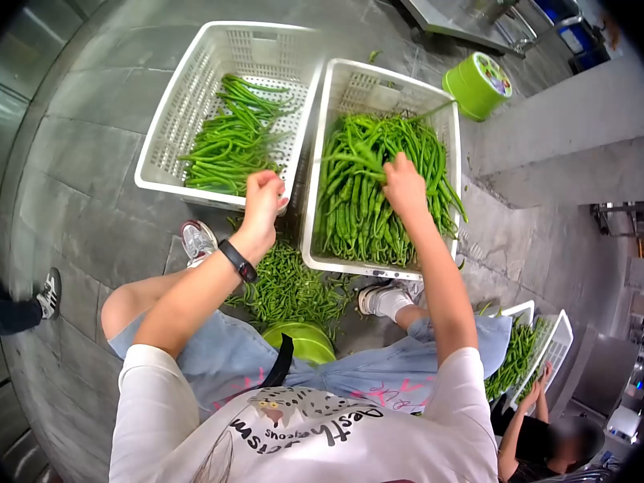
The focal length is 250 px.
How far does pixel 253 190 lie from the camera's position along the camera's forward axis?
1.139 feet

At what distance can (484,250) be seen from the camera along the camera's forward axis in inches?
35.32

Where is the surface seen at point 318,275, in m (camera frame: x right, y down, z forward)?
(-0.011, 0.109, 0.782)

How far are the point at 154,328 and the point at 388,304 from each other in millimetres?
633

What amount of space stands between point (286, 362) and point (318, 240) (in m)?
0.303

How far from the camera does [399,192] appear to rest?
16.22 inches

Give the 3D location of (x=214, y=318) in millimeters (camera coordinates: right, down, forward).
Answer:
(-195, 140, 405)

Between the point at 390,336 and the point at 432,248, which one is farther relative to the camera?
the point at 390,336

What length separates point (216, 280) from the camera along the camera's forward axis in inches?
11.26

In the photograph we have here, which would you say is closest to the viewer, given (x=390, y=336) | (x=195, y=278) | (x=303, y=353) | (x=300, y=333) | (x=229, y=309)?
(x=195, y=278)

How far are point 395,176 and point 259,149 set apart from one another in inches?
18.04

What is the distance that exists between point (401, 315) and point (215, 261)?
551mm

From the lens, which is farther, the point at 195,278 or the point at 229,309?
the point at 229,309

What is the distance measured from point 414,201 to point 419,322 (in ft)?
1.086

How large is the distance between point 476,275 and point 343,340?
0.632 m

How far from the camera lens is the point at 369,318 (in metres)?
0.836

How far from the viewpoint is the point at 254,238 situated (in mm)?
313

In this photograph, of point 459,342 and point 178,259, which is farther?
point 178,259

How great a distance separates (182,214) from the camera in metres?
0.737

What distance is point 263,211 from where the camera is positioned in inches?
12.57

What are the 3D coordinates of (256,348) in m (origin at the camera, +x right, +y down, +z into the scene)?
(-0.126, 0.205, 0.434)

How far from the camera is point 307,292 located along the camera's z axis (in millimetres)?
772

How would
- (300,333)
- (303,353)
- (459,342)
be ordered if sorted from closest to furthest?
1. (459,342)
2. (303,353)
3. (300,333)
